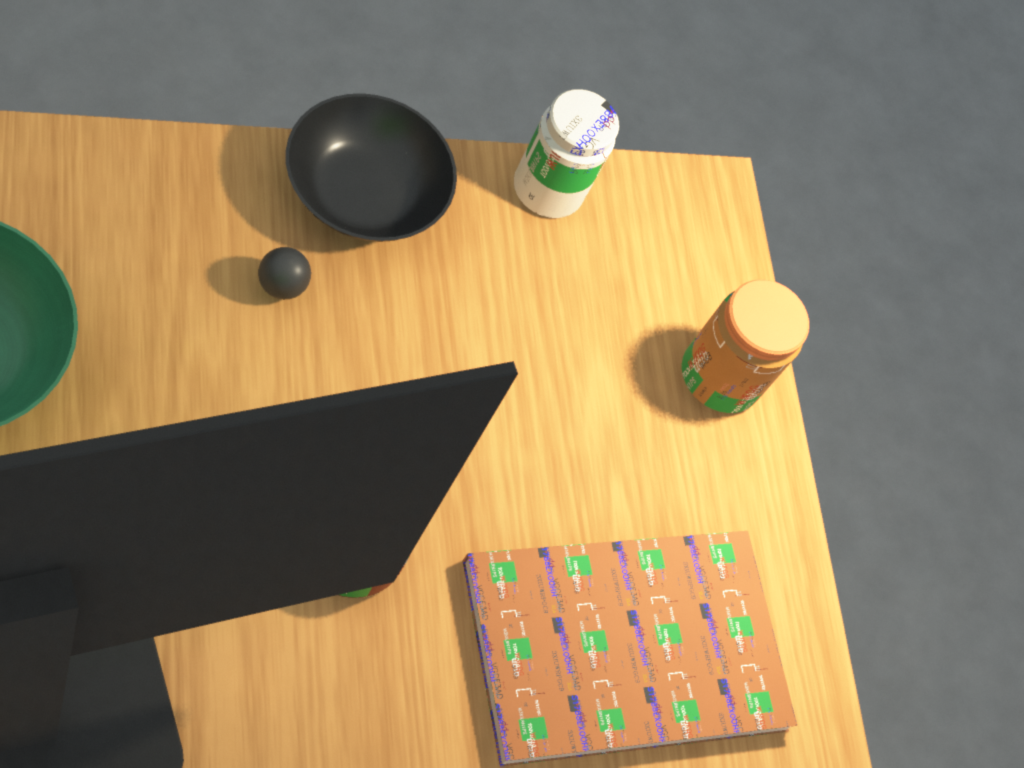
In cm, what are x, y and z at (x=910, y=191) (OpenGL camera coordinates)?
(60.1, 29.1, -268.0)

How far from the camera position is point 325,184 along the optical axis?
150.6 cm

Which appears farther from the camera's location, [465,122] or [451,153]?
[465,122]

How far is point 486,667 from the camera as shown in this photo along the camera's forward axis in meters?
1.348

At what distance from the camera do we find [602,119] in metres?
1.480

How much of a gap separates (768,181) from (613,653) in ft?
4.520

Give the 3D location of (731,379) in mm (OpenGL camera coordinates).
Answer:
(181, 4, -1462)

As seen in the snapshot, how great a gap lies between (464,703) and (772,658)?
0.252 metres

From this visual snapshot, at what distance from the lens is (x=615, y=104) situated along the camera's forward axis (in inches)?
102.45

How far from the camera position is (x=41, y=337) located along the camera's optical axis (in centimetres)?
135.5

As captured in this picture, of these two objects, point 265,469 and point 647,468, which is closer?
point 265,469

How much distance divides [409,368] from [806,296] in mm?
1202

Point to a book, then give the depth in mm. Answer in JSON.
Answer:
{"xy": [625, 646], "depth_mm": 1374}

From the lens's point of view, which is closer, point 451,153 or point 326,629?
point 326,629

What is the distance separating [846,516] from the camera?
7.838 feet

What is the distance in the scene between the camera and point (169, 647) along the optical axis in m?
1.295

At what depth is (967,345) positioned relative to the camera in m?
2.576

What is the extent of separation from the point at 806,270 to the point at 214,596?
1568 millimetres

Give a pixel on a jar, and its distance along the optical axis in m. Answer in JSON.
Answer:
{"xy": [745, 346], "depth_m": 1.425}
